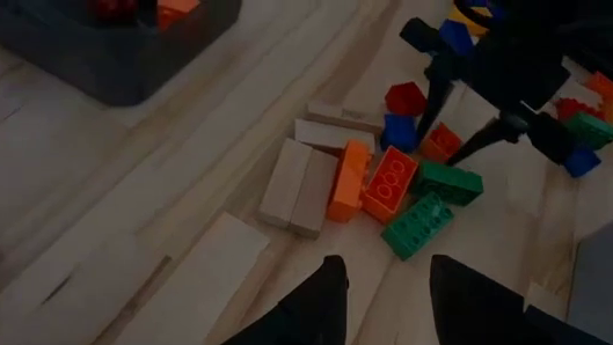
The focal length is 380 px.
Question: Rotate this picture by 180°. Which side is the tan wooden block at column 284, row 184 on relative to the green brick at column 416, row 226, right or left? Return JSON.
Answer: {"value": "right"}

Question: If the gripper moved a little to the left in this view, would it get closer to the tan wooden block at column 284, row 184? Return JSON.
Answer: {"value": "yes"}

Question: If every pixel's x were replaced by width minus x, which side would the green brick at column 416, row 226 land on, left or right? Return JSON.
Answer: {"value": "left"}

